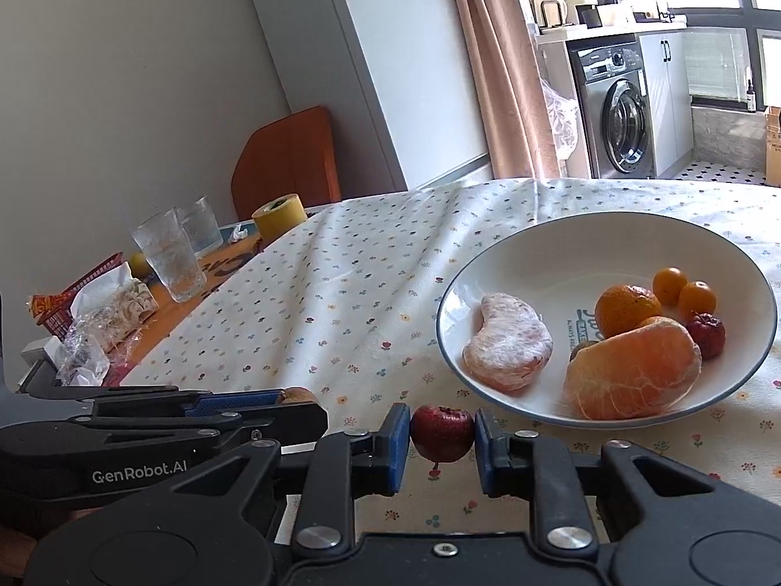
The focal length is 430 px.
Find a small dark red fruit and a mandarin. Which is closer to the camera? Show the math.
Small dark red fruit: pixel (442, 433), depth ≈ 12.1 cm
Mandarin: pixel (628, 309), depth ≈ 21.2 cm
Depths: 12.1 < 21.2
Answer: small dark red fruit
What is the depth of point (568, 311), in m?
0.273
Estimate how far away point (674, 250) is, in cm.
26.2
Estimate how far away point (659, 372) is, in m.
0.152
